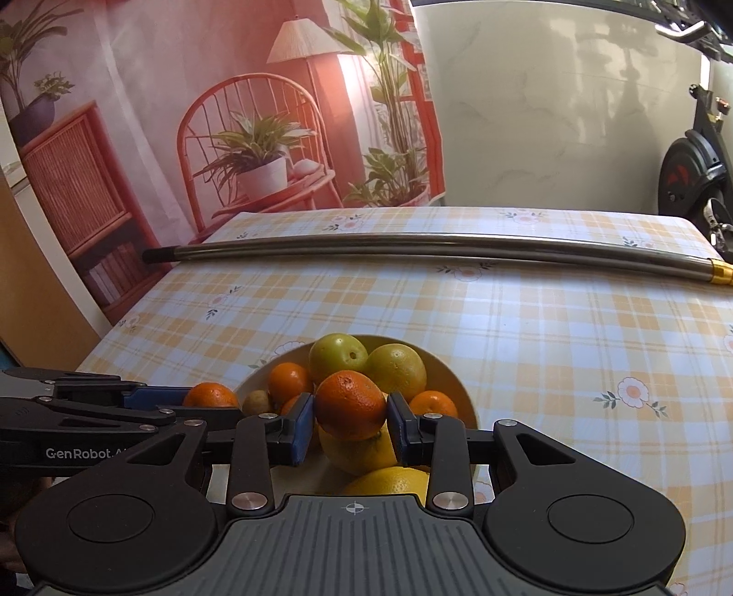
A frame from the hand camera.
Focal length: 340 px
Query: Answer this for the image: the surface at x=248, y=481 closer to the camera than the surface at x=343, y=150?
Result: Yes.
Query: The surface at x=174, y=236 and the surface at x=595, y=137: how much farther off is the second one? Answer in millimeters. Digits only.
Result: 232
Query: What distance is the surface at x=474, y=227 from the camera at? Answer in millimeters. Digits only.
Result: 437
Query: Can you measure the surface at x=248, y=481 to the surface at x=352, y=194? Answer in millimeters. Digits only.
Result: 1042
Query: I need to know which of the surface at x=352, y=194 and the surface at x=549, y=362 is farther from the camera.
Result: surface at x=352, y=194
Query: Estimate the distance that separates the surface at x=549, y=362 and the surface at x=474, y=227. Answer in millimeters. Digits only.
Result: 250
